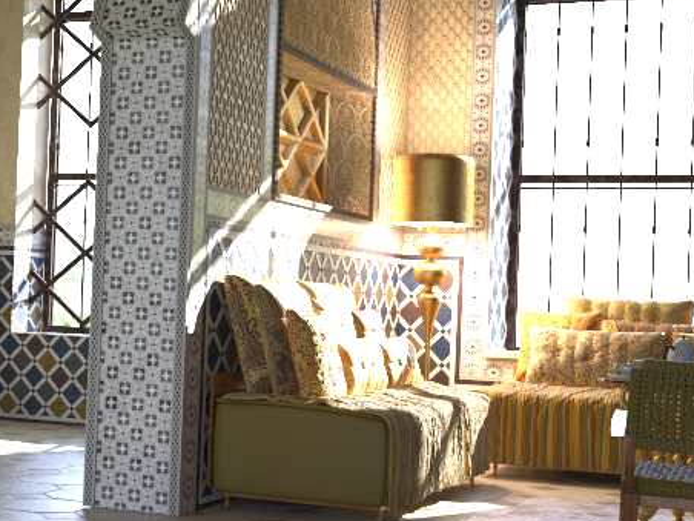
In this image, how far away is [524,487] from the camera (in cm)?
1110

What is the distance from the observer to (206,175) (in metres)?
9.03

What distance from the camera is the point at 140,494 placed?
8.76 meters

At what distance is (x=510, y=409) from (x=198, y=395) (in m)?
3.65

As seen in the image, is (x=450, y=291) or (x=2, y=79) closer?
(x=450, y=291)

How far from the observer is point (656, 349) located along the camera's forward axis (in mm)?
12023

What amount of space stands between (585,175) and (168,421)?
21.5 feet

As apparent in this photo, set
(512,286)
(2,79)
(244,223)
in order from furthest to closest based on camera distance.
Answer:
(2,79) > (512,286) > (244,223)

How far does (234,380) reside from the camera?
30.8 ft

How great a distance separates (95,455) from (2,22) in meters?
7.70

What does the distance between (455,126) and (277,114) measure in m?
3.56

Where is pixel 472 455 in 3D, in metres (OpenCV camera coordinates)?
(0.96, 1.50, 10.59)

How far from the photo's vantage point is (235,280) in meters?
9.26

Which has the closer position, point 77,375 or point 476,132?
point 476,132

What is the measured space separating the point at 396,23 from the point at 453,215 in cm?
210

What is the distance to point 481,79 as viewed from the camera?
43.7 feet

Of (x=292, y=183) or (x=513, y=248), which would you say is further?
(x=513, y=248)

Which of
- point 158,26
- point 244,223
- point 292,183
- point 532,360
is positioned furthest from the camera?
point 532,360

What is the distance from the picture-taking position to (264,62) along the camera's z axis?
9.95 metres

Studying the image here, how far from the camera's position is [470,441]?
34.5ft

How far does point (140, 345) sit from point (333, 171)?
3.80m

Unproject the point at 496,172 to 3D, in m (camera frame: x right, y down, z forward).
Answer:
(1.44, -0.85, 13.45)

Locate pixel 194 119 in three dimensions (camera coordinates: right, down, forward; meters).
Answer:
(-0.99, -0.91, 8.74)
